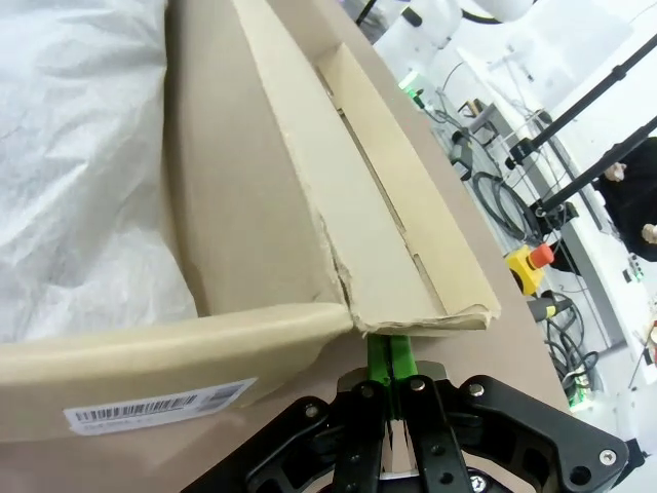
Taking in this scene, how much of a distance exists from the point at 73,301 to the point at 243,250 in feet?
0.21

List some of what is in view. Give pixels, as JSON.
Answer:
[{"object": "barcode label", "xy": [159, 406]}]

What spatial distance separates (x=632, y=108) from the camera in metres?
1.58

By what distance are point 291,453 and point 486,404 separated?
0.05 meters

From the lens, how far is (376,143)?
33.4cm

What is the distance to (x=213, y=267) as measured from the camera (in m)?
0.16

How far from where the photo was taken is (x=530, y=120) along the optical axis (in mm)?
987

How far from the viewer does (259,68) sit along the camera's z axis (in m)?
0.12

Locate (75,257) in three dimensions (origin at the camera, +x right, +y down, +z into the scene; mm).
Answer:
(-84, 2, 103)

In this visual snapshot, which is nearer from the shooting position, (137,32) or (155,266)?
(155,266)

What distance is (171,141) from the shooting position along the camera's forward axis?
0.20 meters

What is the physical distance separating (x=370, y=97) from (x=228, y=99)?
0.796 ft

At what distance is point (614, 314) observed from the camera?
29.40 inches

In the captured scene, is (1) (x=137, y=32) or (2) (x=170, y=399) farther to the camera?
(1) (x=137, y=32)

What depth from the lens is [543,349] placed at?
36.7 cm

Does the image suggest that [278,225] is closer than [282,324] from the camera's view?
No

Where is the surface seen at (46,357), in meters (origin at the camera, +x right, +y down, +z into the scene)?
(-0.049, 0.018, 0.049)

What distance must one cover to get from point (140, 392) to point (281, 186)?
0.234 ft
